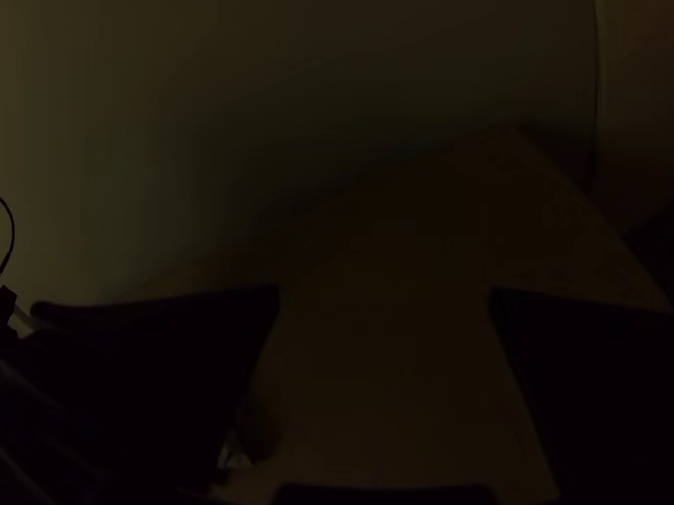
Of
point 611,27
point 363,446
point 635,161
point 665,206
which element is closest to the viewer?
point 363,446

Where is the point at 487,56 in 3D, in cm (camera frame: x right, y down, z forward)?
(23.6, -31.4, 43.1)

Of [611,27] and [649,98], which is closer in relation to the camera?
[611,27]

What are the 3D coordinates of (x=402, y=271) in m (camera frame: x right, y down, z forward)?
(0.081, 0.024, 0.413)

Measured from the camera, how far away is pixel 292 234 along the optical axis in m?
0.551

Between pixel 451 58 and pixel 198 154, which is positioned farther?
pixel 198 154

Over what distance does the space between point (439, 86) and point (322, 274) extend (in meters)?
0.344

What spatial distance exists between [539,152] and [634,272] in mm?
236

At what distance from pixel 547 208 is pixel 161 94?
57.5 centimetres

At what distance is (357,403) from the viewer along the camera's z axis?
0.337m

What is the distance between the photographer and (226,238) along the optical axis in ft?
2.128

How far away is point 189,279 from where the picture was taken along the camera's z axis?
612 mm

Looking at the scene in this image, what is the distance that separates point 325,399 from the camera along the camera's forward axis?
0.356 m

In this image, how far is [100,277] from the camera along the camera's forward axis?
0.706 m

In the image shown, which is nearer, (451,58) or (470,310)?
(470,310)

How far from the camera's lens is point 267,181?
1.851 ft

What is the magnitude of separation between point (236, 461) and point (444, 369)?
27.4cm

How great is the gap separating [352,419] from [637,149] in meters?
0.926

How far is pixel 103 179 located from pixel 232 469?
52.9cm

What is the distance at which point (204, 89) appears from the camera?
42.9cm

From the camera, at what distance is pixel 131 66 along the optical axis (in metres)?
0.380

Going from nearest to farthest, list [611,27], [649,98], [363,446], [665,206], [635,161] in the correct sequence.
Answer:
[363,446] → [611,27] → [649,98] → [635,161] → [665,206]

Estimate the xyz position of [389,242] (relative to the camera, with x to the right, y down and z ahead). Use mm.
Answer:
(71, -14, 449)
